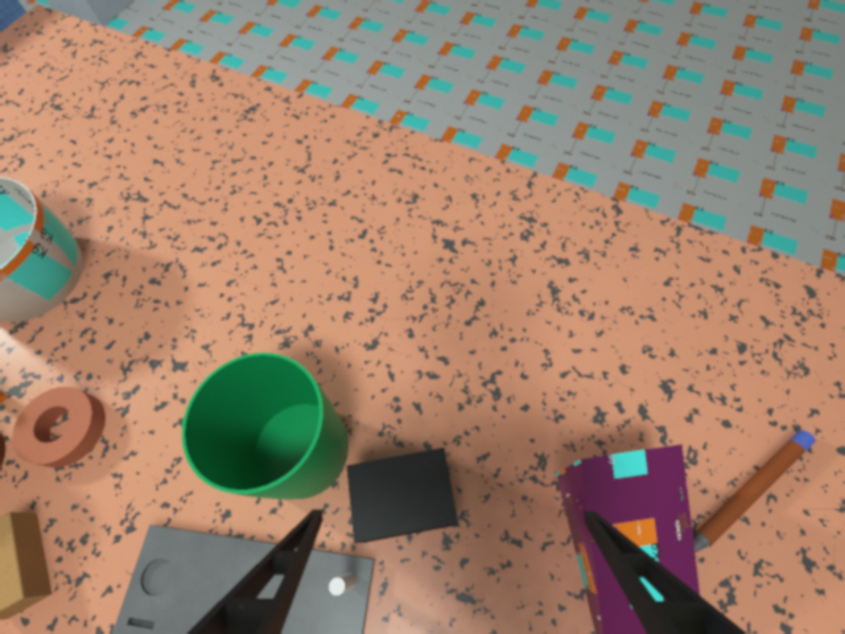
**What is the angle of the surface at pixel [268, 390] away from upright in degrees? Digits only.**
3

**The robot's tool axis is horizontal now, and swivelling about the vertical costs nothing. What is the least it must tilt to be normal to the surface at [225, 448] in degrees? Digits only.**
3

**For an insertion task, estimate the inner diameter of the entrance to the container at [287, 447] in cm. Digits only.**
9

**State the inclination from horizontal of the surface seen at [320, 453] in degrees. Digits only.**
89

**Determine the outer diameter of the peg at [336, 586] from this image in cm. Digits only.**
1

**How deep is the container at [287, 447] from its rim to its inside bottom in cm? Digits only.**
11

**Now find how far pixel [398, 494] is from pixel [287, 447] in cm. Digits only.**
12

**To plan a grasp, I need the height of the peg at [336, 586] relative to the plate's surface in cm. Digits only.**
5

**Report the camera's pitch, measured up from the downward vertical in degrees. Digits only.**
25

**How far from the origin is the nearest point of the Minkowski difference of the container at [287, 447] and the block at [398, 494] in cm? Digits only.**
1

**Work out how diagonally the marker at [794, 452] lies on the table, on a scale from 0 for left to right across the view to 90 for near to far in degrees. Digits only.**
37

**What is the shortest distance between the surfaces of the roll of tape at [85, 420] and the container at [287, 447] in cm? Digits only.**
14

